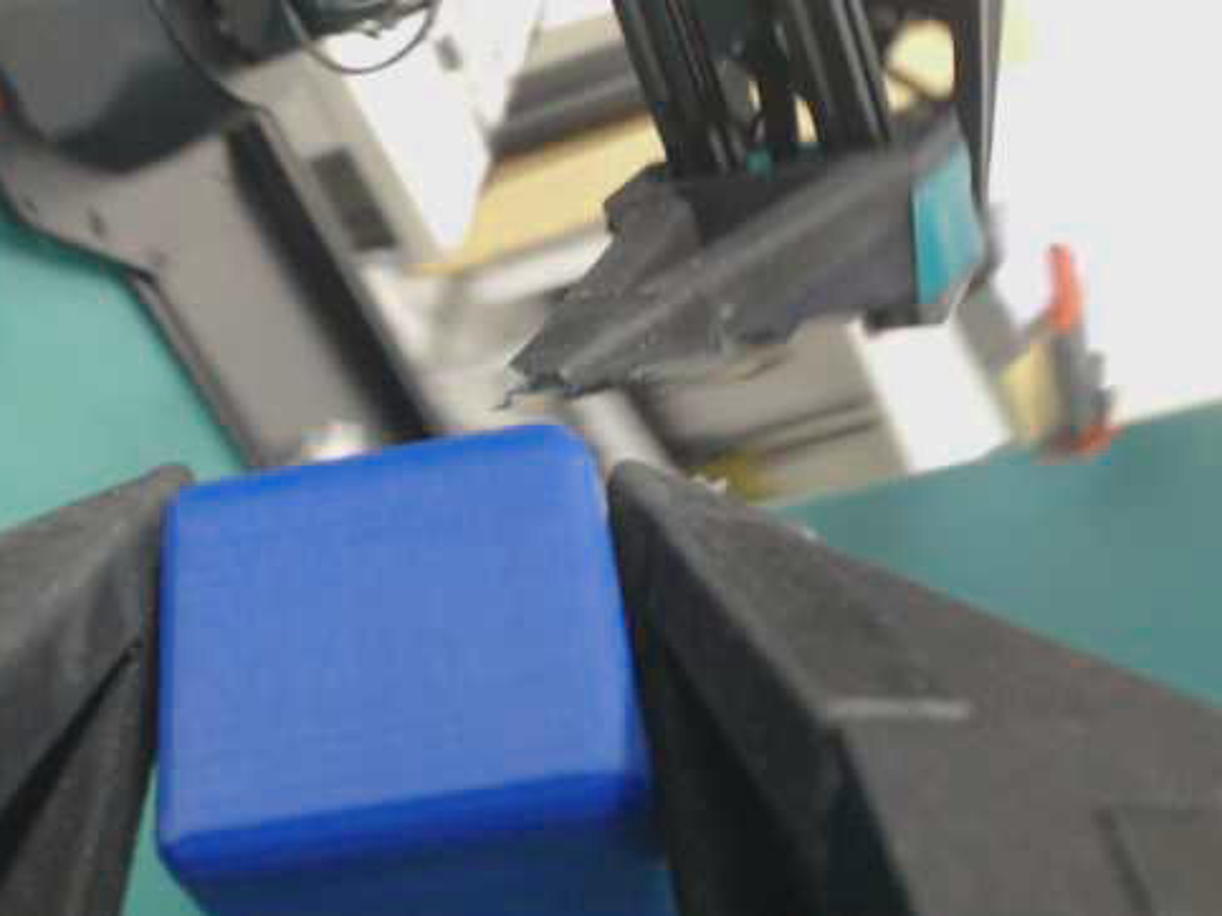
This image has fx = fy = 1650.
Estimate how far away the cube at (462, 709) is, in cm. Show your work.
Real span ≈ 3.6 cm
Edge pixels: (156, 760), (633, 682)
Apparent span = √((633 − 156)² + (760 − 682)²) = 483 px
Distance = focal length × real span ÷ apparent span = 1650 × 3.6 ÷ 483 = 12.3 cm
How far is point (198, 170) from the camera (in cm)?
68.0
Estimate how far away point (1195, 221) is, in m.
2.08
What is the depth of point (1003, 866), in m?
0.08
